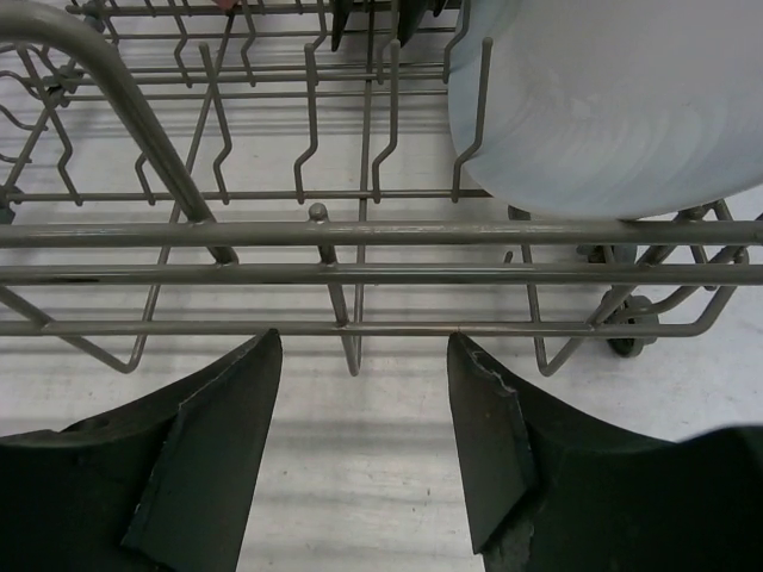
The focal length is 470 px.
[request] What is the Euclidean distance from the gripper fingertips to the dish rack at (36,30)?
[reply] 10.7 cm.
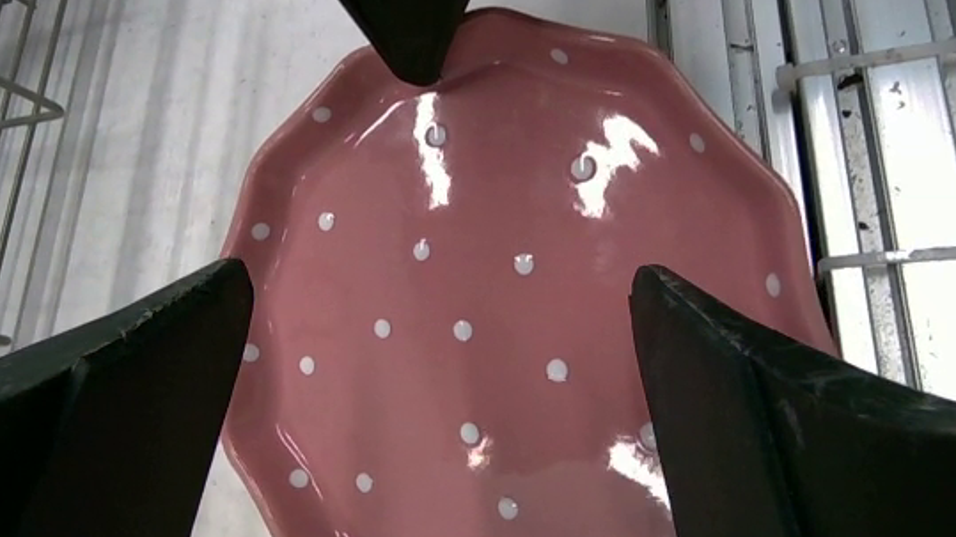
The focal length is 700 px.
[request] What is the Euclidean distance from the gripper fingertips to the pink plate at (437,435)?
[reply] 9.0 cm.
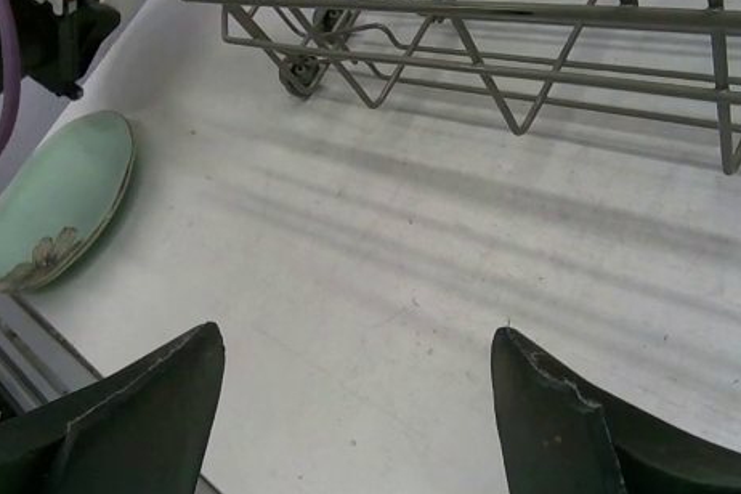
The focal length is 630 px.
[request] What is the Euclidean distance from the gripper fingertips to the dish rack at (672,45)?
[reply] 31.1 cm.
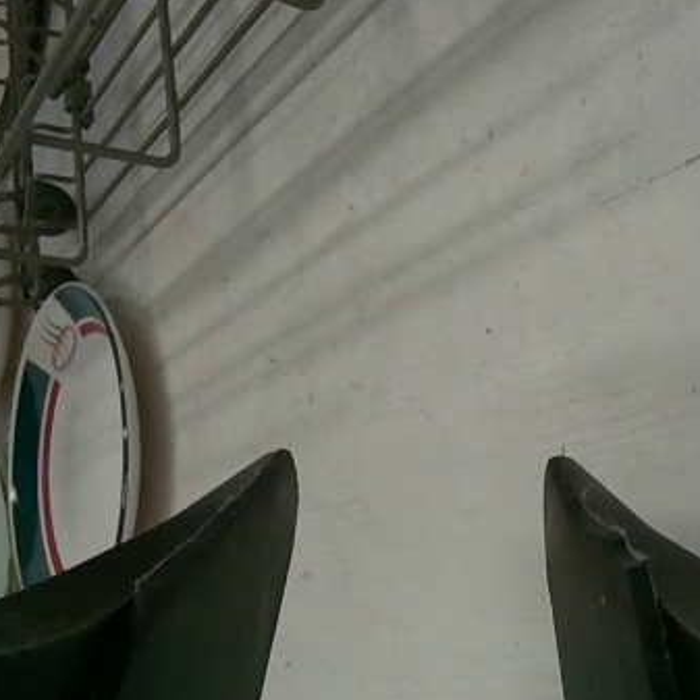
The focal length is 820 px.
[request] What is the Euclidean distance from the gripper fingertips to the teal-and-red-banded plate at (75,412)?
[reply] 40.4 cm.
